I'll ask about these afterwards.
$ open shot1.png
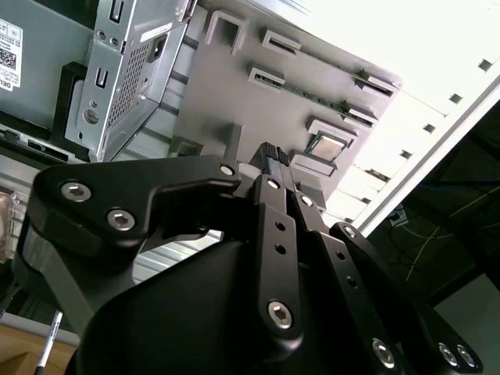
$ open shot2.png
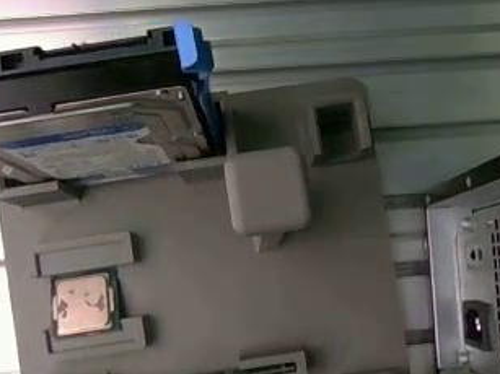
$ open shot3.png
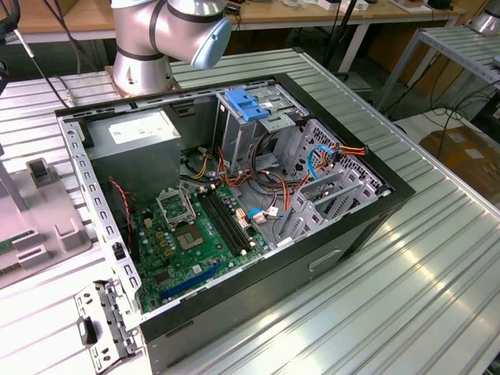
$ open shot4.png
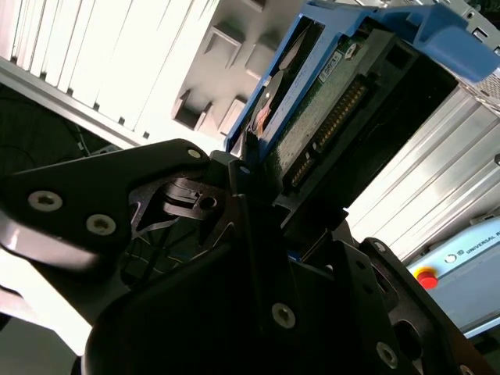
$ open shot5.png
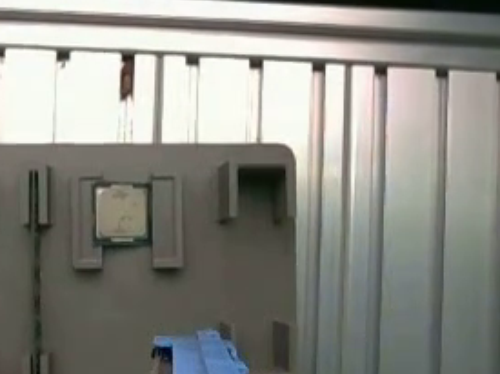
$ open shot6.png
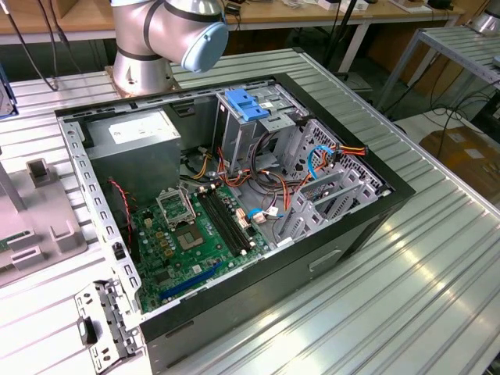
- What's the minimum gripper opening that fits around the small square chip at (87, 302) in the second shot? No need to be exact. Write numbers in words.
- three centimetres
